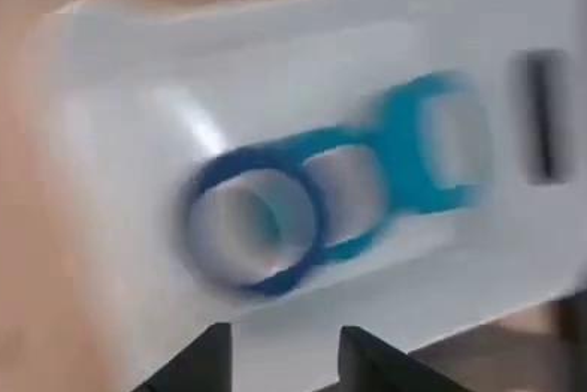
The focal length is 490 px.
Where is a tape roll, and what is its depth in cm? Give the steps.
Location: (232, 175)
Edge pixels: (242, 292), (267, 146)
Span in pixels = sqrt((267 - 242)**2 + (292 - 146)**2) = 148 px
Physical span ~ 5.8 cm
Depth = focal length * physical span / span in pixels = 490 * 5.8 / 148 = 19.2 cm
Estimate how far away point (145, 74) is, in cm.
20.8
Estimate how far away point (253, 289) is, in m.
0.20
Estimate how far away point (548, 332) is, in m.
0.30
